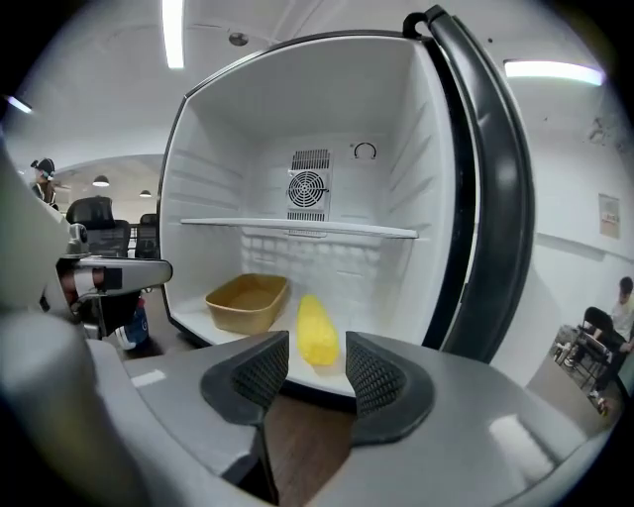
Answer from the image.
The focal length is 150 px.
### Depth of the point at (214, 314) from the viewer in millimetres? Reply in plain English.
It's 194 millimeters away.

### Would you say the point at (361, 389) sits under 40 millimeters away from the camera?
No

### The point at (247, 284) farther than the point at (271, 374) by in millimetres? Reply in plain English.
That's about 251 millimeters.

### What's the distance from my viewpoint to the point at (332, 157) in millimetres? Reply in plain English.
The depth is 307 millimeters.

